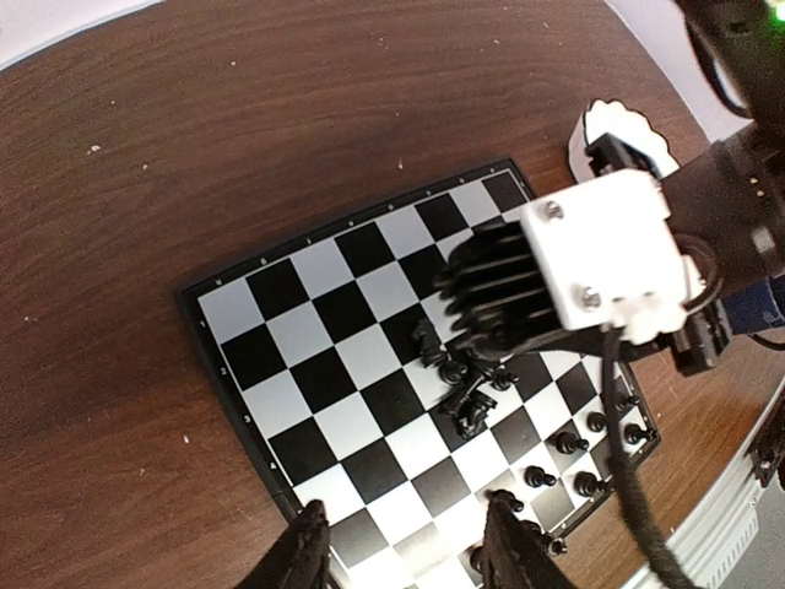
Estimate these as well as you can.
Give the straight-line distance between the pawn @ (535,477) and the tool tip. Round it.
It measures 8 inches.
Would the tool's pointing direction hit within 1.4 inches of the chessboard @ (301,328)?
No
How much farther forward along the approach axis is the chessboard @ (301,328) than the fingertips? Round it.
Close to 6 inches.
